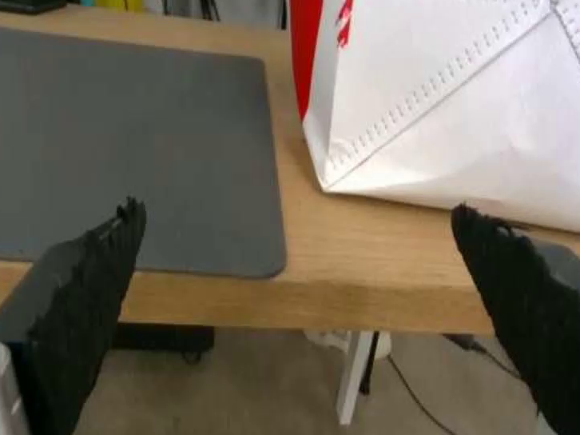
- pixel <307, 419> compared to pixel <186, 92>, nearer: pixel <186, 92>
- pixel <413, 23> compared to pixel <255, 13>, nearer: pixel <413, 23>
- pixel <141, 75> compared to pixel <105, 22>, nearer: pixel <141, 75>
